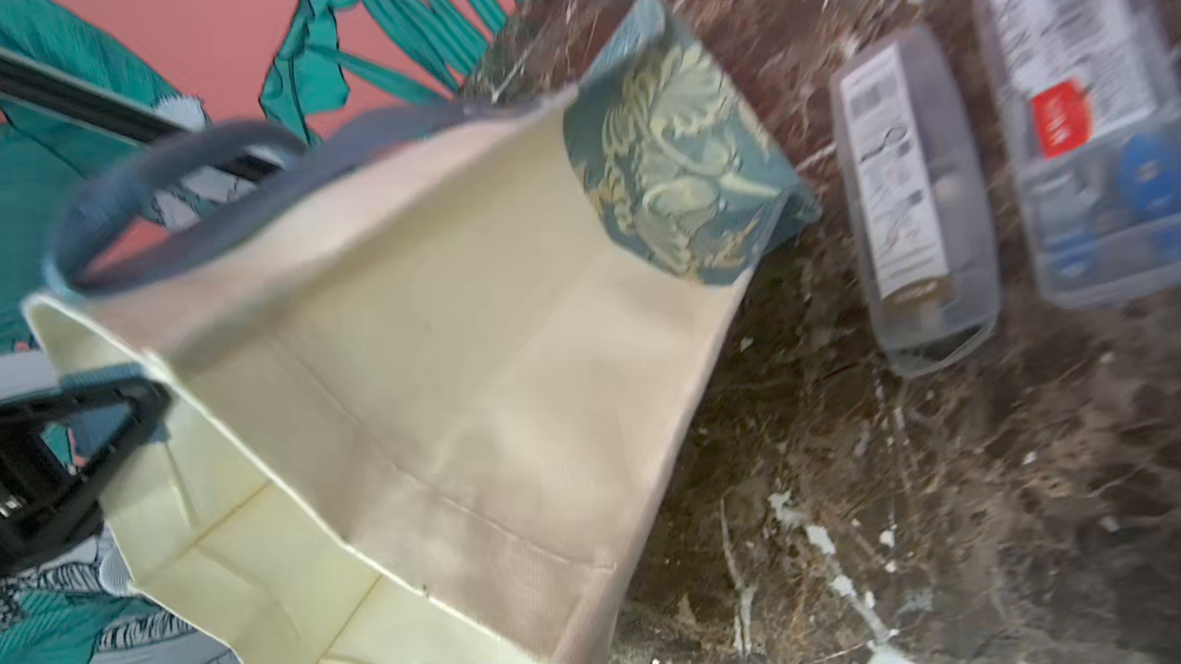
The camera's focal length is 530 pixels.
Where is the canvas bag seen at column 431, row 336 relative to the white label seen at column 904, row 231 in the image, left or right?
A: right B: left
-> B
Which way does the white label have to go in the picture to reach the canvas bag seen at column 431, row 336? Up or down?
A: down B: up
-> A
